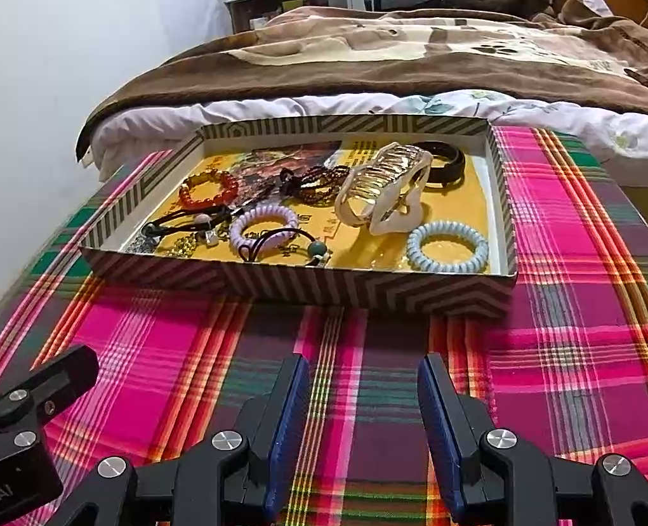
The camera is separated from the spot at x=322, y=62 by 35 inches.
The camera sees the spot at x=476, y=65 at a depth of 31 inches.
From the camera's viewpoint, the farther of the spot at x=368, y=106 and the spot at x=67, y=377 is the spot at x=368, y=106.
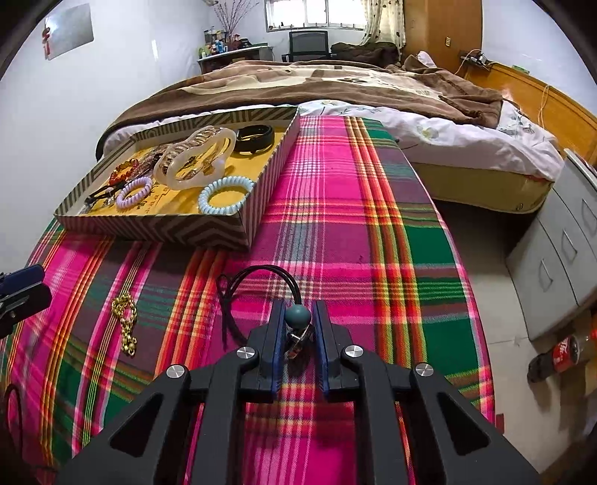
The camera is separated from the spot at x=186, y=303 by 5 inches.
The camera sees the spot at x=175, y=320 at a depth of 5 inches.
From the camera's viewpoint, the farther of the spot at x=456, y=262 and the spot at x=303, y=185 is the spot at x=303, y=185.
